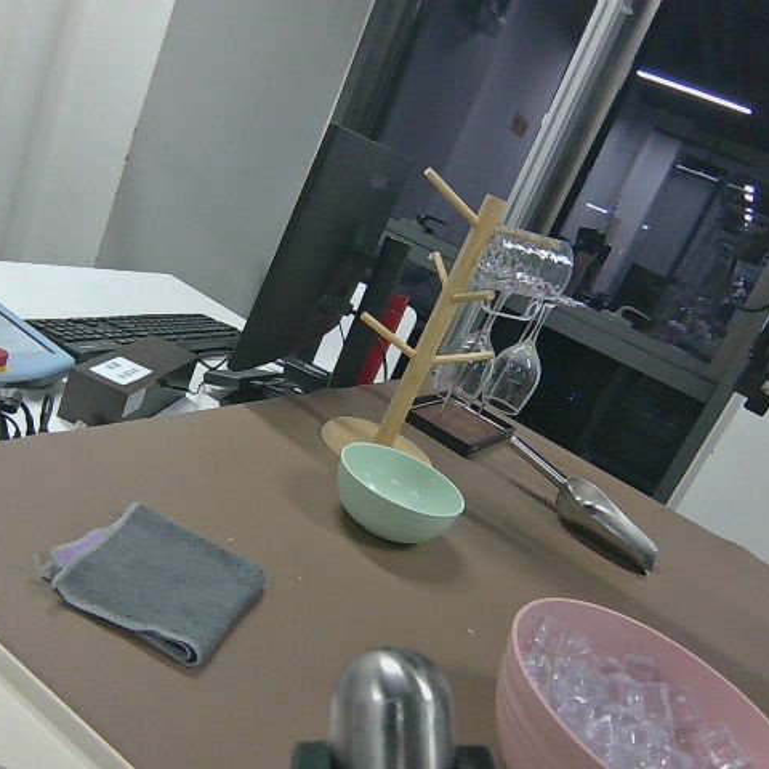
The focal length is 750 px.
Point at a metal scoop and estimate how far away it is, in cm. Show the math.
Location: (587, 511)
Endpoints: (512, 436), (648, 572)
Size in pixels = sqrt((648 - 512)^2 + (572 - 436)^2) = 192 px
Physical size: about 24.1 cm
Depth = focal length * physical size / size in pixels = 750 * 24.1 / 192 = 94.1 cm
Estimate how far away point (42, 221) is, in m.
2.241
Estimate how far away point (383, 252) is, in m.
1.108
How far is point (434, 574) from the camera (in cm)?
71.2
